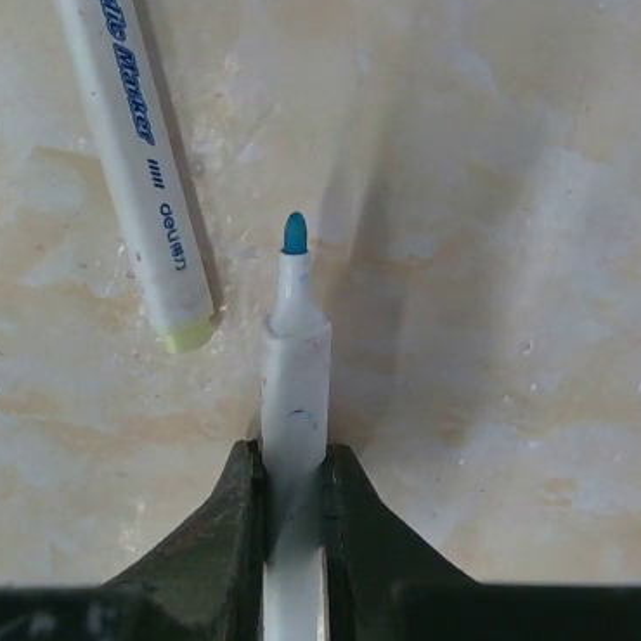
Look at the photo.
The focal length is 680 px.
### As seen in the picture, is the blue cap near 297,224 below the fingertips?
no

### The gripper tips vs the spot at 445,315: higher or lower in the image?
lower

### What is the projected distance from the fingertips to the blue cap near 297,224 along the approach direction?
about 1.3cm

